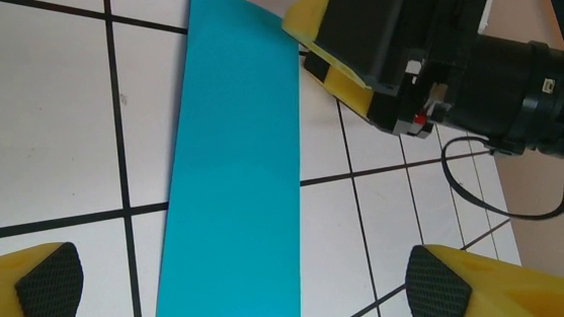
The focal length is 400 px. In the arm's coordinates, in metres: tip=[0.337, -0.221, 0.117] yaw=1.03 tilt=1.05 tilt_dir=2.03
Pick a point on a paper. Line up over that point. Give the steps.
Paper: pixel (235, 164)
Spot straight below the gripper: (67, 262)
Gap right in the picture ≈ 0.091 m
Gap up in the picture ≈ 0.057 m
Picture right, in the arm's axes = (cos(yaw), sin(yaw)) = (cos(1.03), sin(1.03)) = (0.515, 0.857)
Picture up, in the arm's axes = (-sin(yaw), cos(yaw)) = (-0.857, 0.515)
Move = gap right × picture right + gap up × picture up = 0.091 × (0.515, 0.857) + 0.057 × (-0.857, 0.515) = (-0.002, 0.107) m
New position = tip + move = (0.337, -0.221) + (-0.002, 0.107) = (0.335, -0.114) m
Distance to move = √((-0.002)² + 0.107²) = 0.107 m
Lined up to begin with (within 0.02 m)? 0.107 ≥ 0.02, so no
